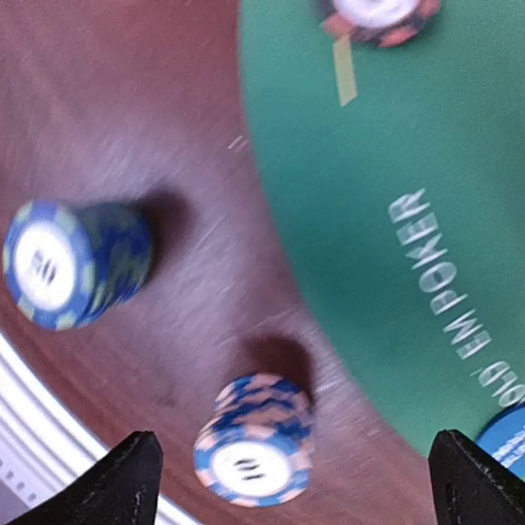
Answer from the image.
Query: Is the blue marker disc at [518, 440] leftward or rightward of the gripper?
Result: Right.
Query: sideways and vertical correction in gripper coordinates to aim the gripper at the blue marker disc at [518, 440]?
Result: 4.2 inches right and 1.9 inches down.
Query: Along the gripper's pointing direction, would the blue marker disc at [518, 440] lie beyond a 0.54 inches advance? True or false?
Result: True.
